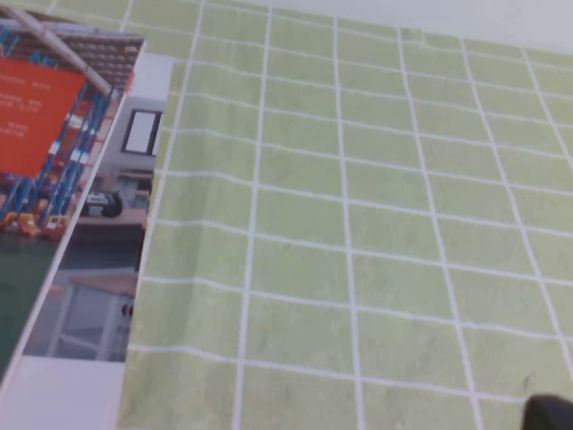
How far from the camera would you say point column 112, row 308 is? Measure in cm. 31.4 cm.
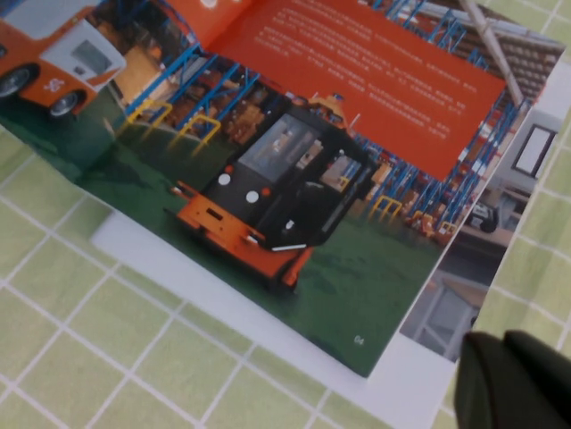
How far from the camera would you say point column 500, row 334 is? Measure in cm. 31.1 cm.
